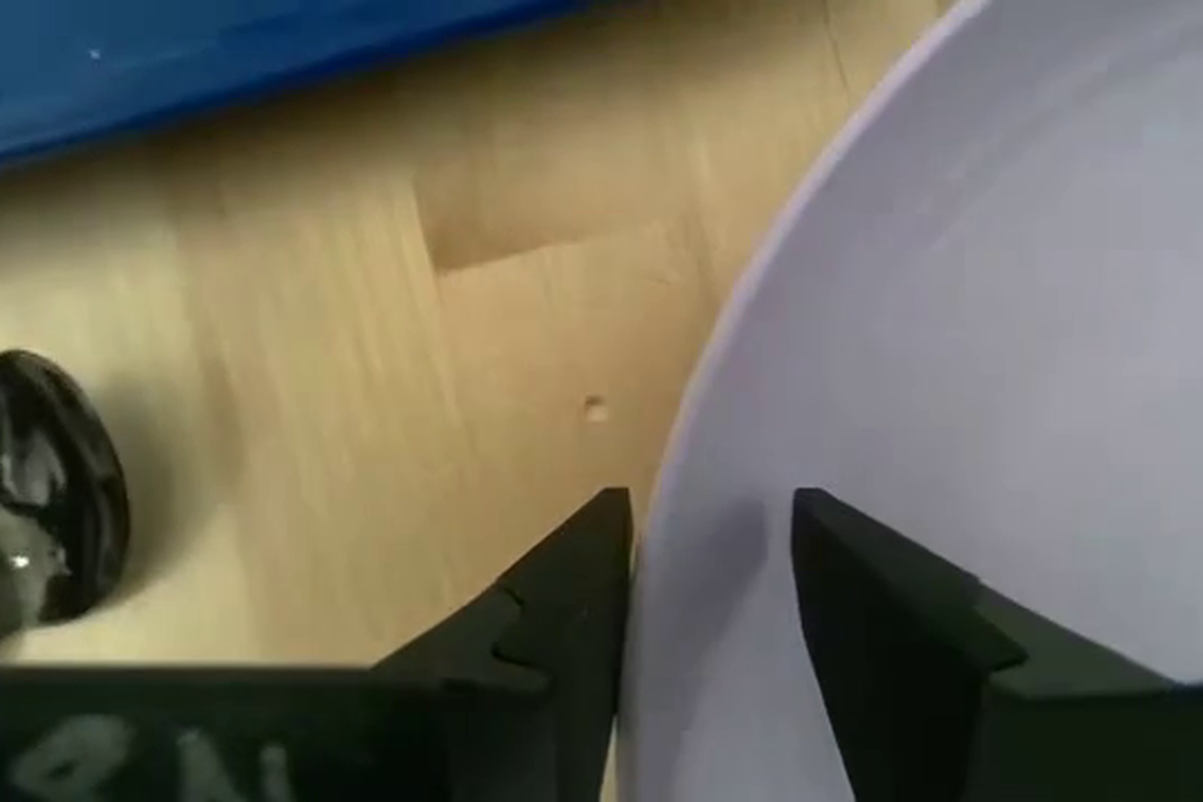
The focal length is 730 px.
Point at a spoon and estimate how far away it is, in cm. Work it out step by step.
Position in the image: (27, 475)
Edges: (26, 352), (33, 626)
Span in pixels = √((33 - 26)² + (626 - 352)²) = 274 px
True span ≈ 4.7 cm
Distance from the camera = focal length · true span / span in pixels = 730 · 4.7 / 274 = 12.5 cm
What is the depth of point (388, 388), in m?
0.135
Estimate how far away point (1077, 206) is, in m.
0.110
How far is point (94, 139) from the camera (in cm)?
11.1
